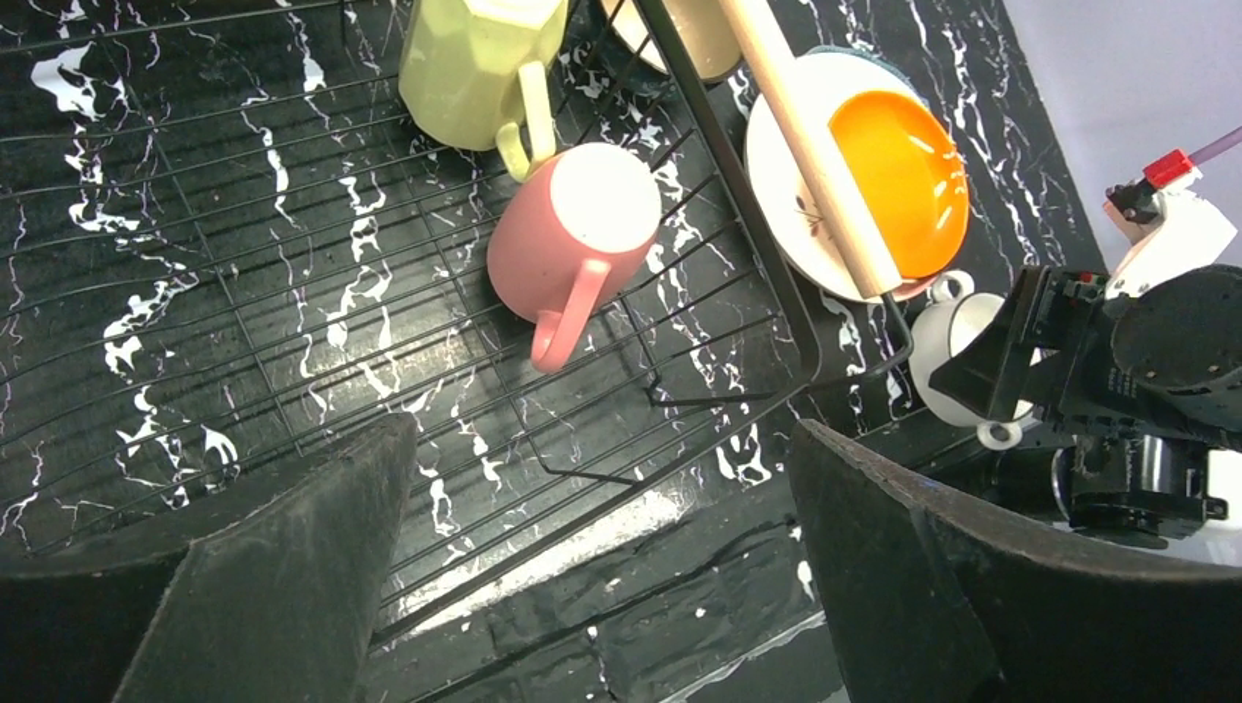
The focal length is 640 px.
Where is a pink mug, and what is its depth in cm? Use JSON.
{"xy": [580, 220], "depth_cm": 30.3}
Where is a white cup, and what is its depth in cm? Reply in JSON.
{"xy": [960, 314], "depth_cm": 50.1}
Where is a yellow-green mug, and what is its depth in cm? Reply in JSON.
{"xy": [481, 47], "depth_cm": 31.5}
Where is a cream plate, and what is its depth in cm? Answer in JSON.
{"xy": [834, 76], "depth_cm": 50.6}
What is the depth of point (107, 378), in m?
0.326
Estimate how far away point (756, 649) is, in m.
0.436
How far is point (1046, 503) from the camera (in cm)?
49.2
